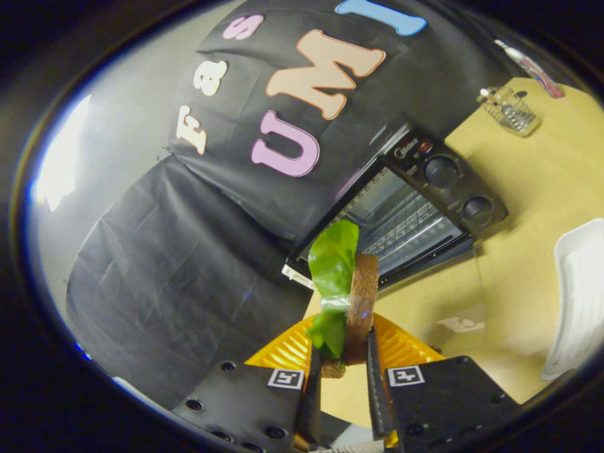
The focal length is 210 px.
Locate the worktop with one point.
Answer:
(541, 189)

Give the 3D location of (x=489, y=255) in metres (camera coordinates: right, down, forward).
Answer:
(0.253, 0.043, 0.192)

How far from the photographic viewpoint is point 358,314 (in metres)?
0.097

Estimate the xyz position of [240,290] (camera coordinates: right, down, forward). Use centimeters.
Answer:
(-32.8, 36.0, 97.1)

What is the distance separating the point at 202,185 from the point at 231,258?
1.775 ft

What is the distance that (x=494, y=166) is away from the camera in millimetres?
259

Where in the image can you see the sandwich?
(353, 296)

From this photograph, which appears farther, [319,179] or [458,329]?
[319,179]

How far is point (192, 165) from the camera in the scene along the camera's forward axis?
1.110 m

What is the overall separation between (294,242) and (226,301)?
517 mm

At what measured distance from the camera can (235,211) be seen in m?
1.130

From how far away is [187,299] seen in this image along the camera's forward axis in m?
0.876

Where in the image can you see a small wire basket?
[509,110]

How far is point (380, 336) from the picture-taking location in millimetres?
91

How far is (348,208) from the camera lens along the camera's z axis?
0.276 metres

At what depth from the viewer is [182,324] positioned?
802mm

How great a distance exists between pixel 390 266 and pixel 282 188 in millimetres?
724

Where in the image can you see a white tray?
(585, 296)

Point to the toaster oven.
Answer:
(402, 207)

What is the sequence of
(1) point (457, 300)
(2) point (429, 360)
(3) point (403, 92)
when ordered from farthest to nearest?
(3) point (403, 92) > (1) point (457, 300) > (2) point (429, 360)

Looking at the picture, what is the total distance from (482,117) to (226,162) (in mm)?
1118

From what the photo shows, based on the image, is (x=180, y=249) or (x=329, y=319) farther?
(x=180, y=249)
